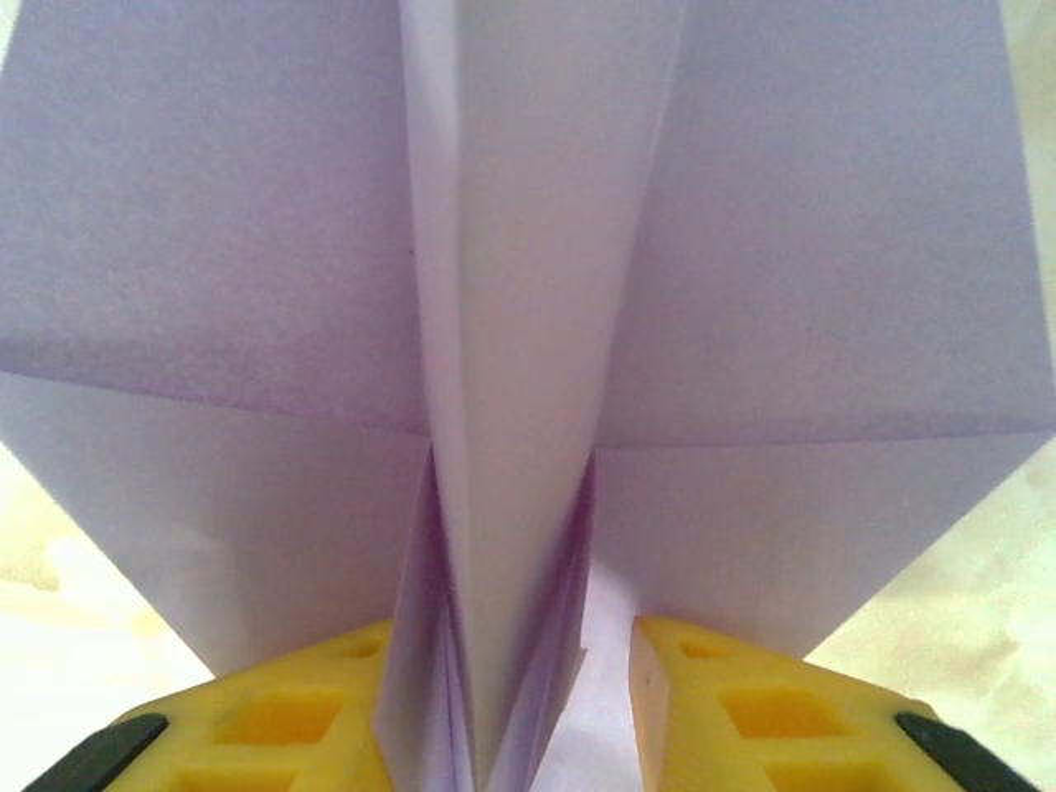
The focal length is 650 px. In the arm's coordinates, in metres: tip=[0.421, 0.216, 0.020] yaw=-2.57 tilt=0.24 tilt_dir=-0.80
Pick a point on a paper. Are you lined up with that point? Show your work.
Paper: pixel (705, 246)
Where the gripper would land: (532, 648)
Offset right in the image ~ 0.023 m
Offset up in the image ~ 0.056 m
Image right, in the arm's axes = (cos(yaw), sin(yaw)) = (cos(-2.57), sin(-2.57)) = (-0.841, -0.541)
Image up, in the arm's axes = (-sin(yaw), cos(yaw)) = (0.541, -0.841)
Move = offset right * image right + offset up * image up = 0.023 * (-0.841, -0.541) + 0.056 * (0.541, -0.841) = (0.011, -0.060) m
Target = tip + move = (0.421, 0.216) + (0.011, -0.060) = (0.432, 0.156) m
Length of the move = sqrt(0.011**2 + (-0.060)**2) = 0.061 m
Lined up (within 0.02 m)? 0.061 >= 0.02, so no
